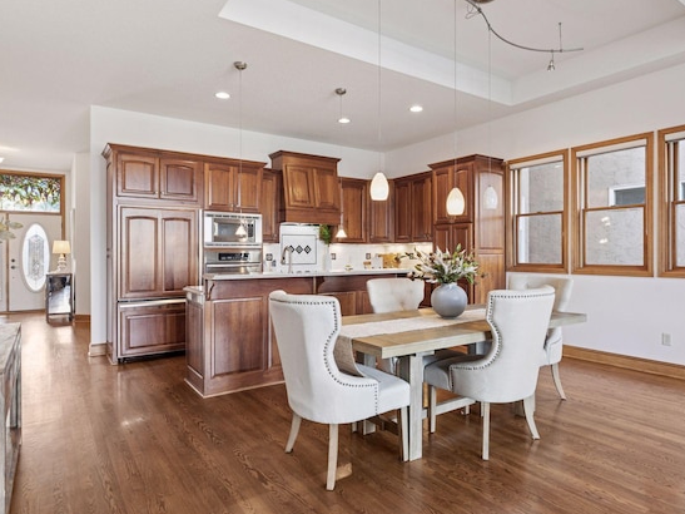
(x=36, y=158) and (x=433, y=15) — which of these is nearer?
(x=433, y=15)

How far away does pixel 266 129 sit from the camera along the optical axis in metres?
6.27

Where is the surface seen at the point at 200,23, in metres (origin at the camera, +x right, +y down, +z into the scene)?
(-1.08, -1.78, 3.37)

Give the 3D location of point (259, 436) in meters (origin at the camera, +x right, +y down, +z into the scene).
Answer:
(-0.54, 1.18, 2.89)

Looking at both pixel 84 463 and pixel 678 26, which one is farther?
pixel 678 26

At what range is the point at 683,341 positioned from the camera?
4188mm

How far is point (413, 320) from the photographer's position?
122 inches

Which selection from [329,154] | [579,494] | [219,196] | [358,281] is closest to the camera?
[579,494]

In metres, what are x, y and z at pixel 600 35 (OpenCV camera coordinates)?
(2.46, -2.10, 4.21)

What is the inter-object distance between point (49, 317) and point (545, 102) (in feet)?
29.2

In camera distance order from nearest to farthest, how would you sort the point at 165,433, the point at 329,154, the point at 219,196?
the point at 165,433
the point at 219,196
the point at 329,154

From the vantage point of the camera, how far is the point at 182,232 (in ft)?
17.4

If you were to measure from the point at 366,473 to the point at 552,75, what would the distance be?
4579mm

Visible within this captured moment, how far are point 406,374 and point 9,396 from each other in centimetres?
212

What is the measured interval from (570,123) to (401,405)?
420cm

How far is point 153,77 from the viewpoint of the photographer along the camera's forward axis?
172 inches

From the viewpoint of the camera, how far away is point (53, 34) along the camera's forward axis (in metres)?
3.50

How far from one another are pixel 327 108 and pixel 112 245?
2.95 meters

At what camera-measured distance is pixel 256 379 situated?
395 centimetres

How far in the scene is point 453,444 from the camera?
9.10 feet

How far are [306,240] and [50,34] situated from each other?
408 centimetres

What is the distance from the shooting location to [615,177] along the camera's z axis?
4883 millimetres
